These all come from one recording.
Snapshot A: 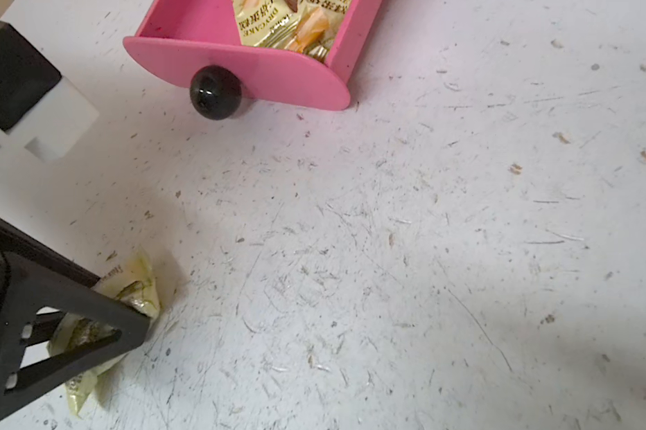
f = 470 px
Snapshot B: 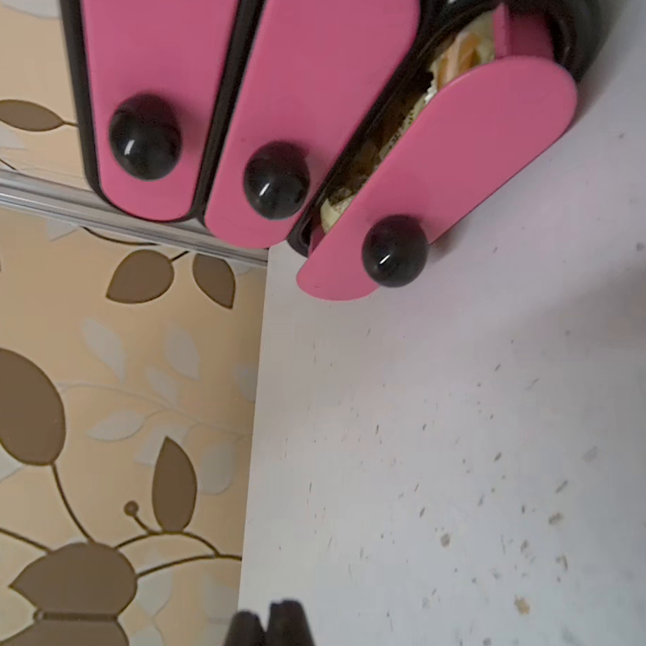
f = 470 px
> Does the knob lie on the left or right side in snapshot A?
Left.
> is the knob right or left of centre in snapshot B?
Left.
